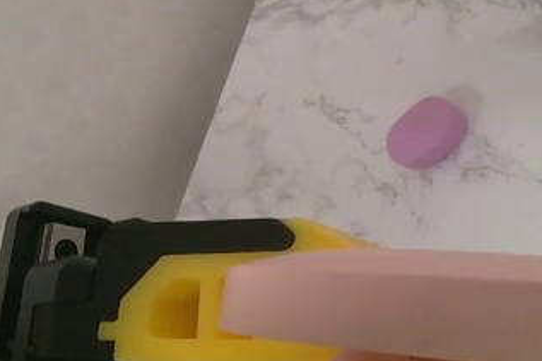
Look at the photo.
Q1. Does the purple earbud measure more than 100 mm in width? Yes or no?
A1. No.

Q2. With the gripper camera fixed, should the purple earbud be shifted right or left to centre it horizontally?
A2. Left.

